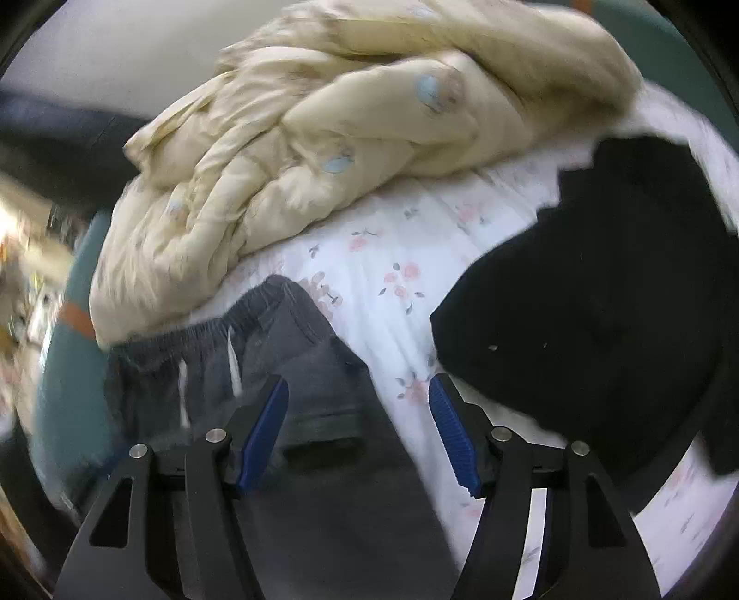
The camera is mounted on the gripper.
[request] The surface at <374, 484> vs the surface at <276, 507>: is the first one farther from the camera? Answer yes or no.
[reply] No
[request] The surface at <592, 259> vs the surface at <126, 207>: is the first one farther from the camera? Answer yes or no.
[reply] No
